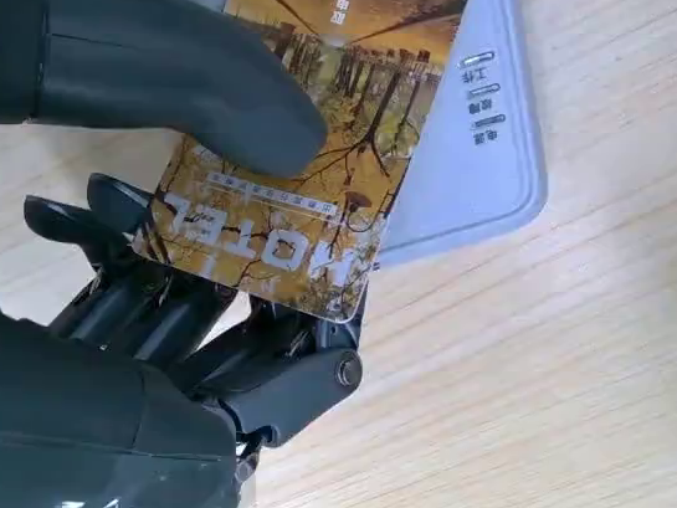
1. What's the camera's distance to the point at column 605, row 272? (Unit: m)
0.180 m or so.
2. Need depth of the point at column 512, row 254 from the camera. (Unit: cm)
Approximately 17.5 cm.
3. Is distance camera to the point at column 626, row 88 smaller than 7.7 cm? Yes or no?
no
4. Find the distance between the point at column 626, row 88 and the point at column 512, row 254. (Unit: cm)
~5.8 cm
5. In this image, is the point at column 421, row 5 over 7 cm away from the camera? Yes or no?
yes
